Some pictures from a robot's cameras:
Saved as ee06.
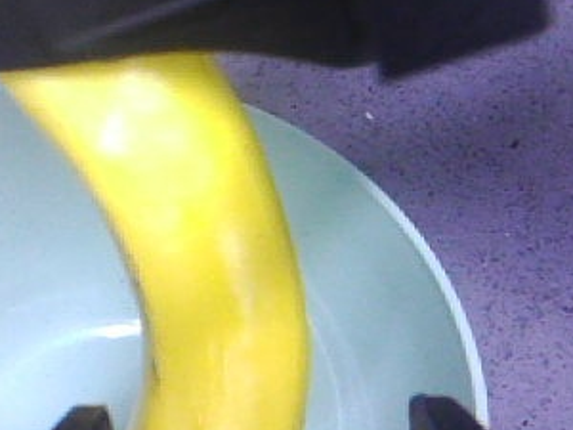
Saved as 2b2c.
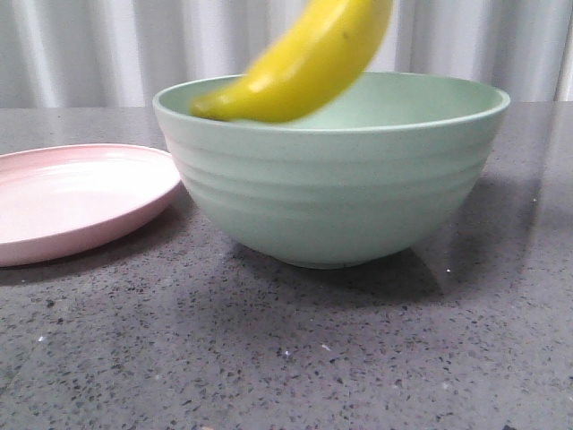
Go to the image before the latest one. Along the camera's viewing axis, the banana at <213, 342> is 0.167 m out.
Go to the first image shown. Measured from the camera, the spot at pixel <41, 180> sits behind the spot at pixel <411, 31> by 0.186 m.
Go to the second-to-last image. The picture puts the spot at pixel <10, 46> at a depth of 0.147 m.
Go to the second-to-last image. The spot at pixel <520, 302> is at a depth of 0.395 m.
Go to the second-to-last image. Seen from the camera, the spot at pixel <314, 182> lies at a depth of 0.284 m.
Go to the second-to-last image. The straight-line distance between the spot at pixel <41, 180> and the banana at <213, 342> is 0.155 m.
